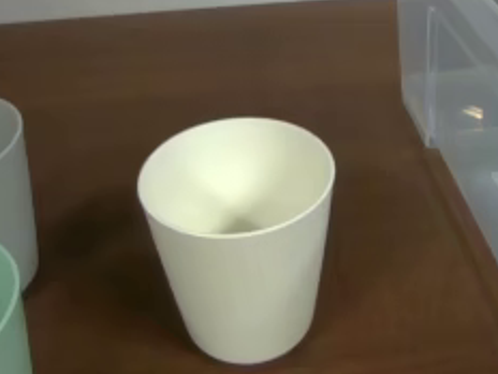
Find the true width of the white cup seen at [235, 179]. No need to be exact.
My estimate is 64 millimetres.

